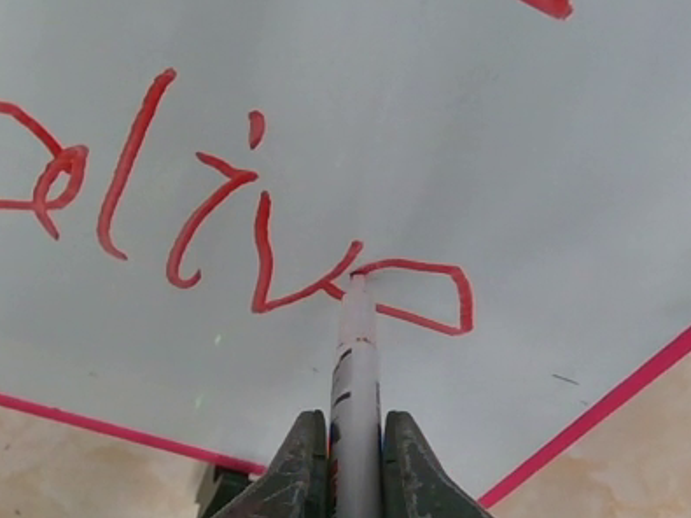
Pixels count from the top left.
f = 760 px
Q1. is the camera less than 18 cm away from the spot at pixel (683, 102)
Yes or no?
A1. Yes

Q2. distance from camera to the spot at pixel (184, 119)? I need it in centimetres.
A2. 15.9

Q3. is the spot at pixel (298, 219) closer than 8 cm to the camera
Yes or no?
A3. No

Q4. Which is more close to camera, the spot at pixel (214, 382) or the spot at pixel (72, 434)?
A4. spot at pixel (214, 382)

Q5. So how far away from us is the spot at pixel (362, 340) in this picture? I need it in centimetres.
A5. 15.9

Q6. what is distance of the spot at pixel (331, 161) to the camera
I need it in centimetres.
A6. 16.1

